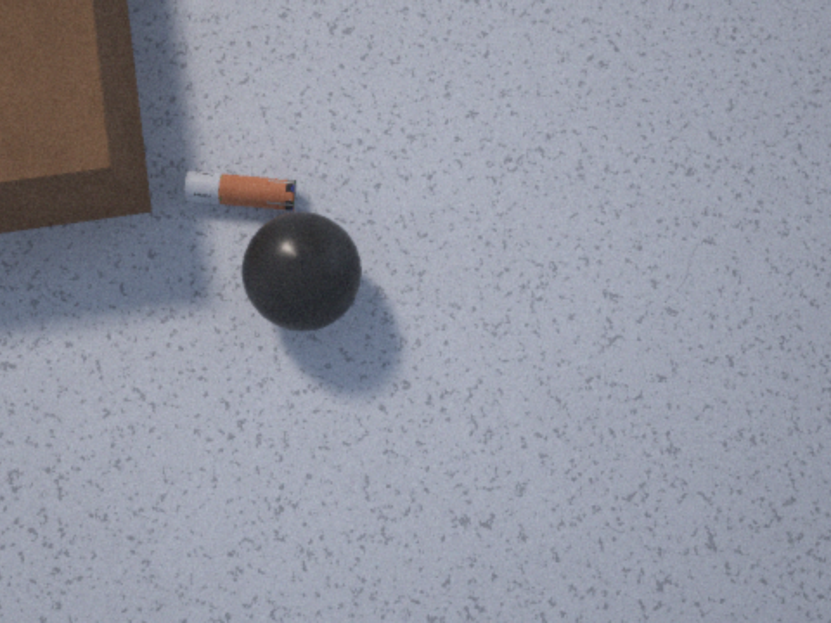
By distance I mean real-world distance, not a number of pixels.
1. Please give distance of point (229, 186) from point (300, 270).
9.0 cm
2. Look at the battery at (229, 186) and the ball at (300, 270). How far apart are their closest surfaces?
1.6 cm
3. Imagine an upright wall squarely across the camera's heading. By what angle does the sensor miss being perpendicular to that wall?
11°
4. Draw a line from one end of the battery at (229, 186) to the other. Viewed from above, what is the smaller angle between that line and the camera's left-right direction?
4°
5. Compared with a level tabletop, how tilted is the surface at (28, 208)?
90°
